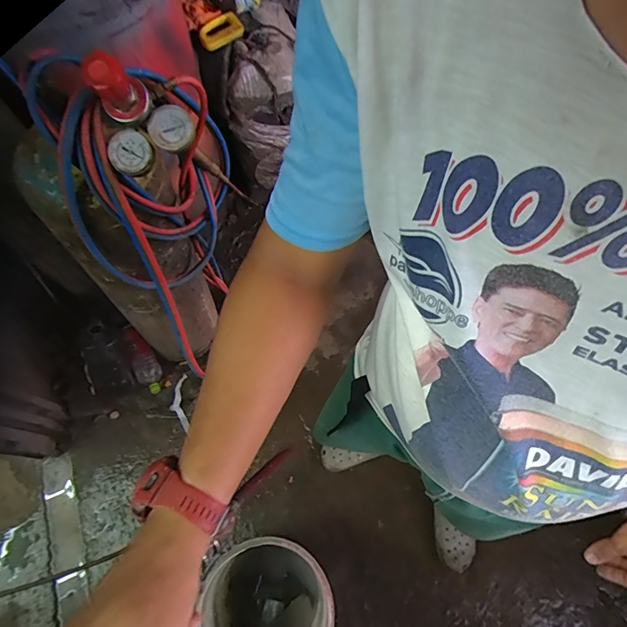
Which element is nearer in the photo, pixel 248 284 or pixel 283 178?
pixel 283 178

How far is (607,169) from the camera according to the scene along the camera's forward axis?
0.179m

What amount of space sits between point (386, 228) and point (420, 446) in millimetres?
222

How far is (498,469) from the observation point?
0.341 meters

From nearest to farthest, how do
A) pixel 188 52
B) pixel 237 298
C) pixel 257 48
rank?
pixel 237 298, pixel 188 52, pixel 257 48

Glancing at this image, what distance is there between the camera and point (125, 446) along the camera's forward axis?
130.8 centimetres

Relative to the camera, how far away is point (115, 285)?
91.8 cm

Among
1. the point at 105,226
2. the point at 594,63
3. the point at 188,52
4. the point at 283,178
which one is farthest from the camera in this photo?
the point at 188,52

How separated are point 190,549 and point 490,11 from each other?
1.176 ft

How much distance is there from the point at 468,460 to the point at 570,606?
1279 mm

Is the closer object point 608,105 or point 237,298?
point 608,105

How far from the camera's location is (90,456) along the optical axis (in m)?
1.294

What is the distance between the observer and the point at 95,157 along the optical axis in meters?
0.640

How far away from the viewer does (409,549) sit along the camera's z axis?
124.1 cm

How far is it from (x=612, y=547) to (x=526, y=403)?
39.4cm

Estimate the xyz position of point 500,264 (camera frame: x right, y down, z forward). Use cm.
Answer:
(10.7, -2.8, 23.6)

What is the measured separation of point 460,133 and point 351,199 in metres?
0.091

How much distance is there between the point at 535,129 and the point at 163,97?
64.0 centimetres

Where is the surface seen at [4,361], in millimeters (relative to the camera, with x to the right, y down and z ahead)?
(-1045, 161, 1394)

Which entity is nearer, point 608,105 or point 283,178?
point 608,105

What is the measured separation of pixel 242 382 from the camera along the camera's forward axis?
1.116 feet

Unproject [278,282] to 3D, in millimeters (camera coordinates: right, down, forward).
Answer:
(-30, -27, 357)

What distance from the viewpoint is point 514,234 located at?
21.9 centimetres
